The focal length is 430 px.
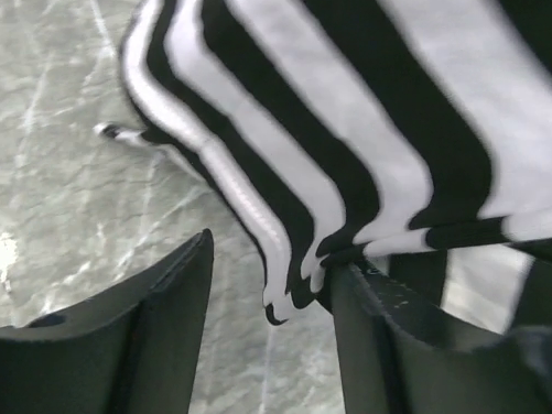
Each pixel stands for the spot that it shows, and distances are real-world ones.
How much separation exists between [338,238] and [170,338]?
0.063m

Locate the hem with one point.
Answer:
[287, 301]

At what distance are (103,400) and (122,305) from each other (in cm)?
2.2

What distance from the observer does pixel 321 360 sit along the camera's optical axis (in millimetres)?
322

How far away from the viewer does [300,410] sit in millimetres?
310

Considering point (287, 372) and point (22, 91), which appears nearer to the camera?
point (22, 91)

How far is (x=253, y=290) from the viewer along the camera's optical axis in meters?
0.310

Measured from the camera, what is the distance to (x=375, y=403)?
0.074m

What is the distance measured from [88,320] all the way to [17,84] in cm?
24.9

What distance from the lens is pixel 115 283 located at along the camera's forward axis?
273mm

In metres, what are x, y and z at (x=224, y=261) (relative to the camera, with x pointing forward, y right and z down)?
(0.304, -0.036, 0.038)

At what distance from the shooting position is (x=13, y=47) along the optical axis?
269 millimetres

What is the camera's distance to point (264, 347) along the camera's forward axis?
30.6 cm

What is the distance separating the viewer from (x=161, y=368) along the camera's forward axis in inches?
3.71

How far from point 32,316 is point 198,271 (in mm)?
177

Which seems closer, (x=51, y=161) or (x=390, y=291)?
(x=390, y=291)

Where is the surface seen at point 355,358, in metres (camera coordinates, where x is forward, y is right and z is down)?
(0.096, 0.018, 0.034)

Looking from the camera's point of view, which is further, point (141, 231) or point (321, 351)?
point (321, 351)
